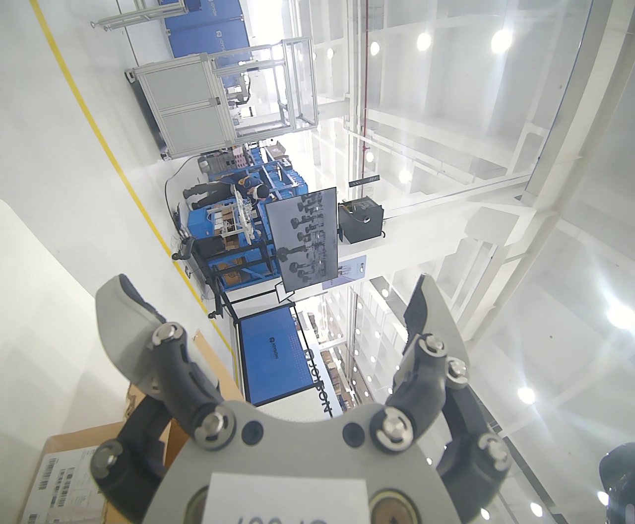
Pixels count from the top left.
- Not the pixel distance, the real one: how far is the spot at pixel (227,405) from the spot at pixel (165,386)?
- Just about 2.6 centimeters.
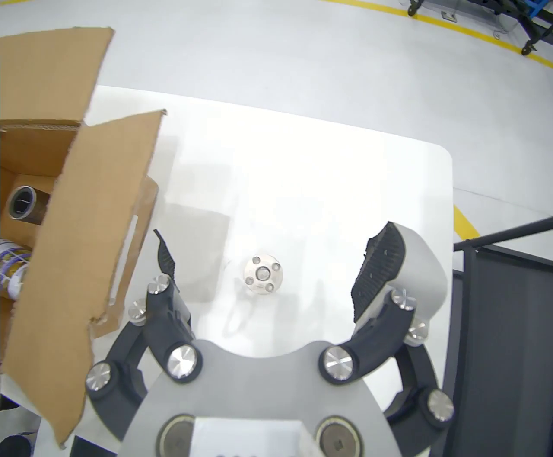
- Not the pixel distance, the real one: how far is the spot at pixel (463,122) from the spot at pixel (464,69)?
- Just about 46.9 centimeters.
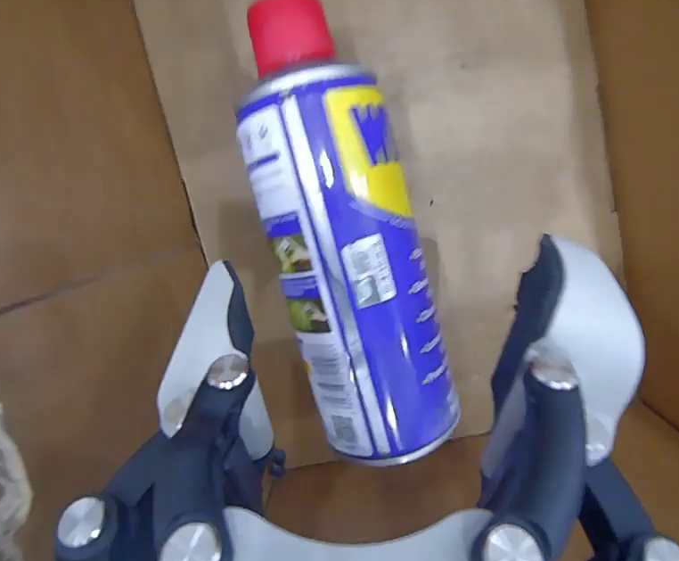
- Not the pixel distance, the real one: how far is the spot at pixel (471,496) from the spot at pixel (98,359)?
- Just about 17.1 centimeters.
